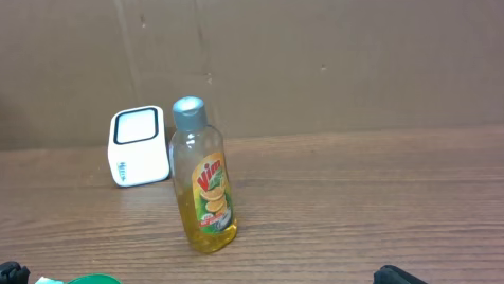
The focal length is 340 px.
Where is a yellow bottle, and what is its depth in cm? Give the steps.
Pixel: (196, 145)
Endpoints: (172, 179), (225, 170)
Size in the image = √((225 − 172)² + (179 − 170)²) = 54 px
Actual size ≈ 5.5 cm
Distance = focal length × actual size / size in the image = 340 × 5.5 / 54 = 34.6 cm
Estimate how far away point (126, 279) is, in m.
0.357
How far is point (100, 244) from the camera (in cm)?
41.7
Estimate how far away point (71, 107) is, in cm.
70.1
